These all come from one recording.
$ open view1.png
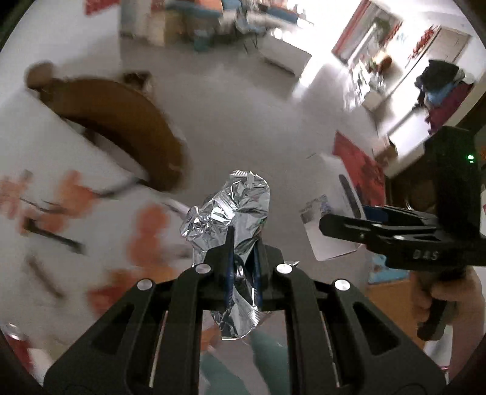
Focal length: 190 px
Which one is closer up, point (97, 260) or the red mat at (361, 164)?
point (97, 260)
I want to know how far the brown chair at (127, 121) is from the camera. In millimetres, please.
301
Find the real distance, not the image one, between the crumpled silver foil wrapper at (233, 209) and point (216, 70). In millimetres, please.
2187
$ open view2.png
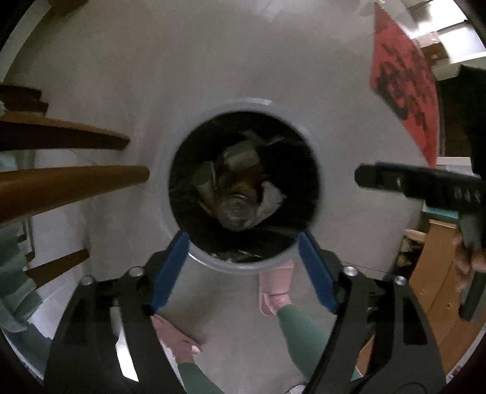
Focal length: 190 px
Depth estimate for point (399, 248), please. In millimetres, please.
574
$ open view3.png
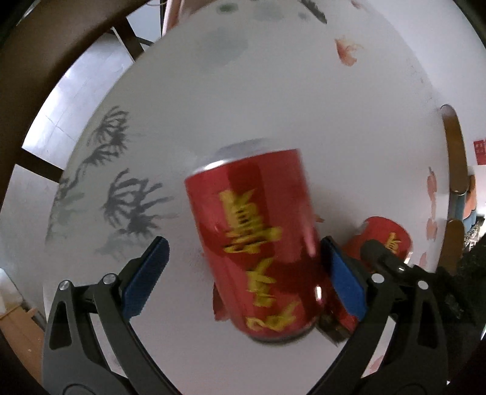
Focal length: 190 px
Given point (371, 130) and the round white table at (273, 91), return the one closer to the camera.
round white table at (273, 91)
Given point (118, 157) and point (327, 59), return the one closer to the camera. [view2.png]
point (327, 59)
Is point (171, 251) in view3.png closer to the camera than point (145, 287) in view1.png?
No.
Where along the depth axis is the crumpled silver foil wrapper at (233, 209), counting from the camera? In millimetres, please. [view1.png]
127
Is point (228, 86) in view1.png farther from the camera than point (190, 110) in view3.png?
Yes.
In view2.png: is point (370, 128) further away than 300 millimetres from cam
Yes.
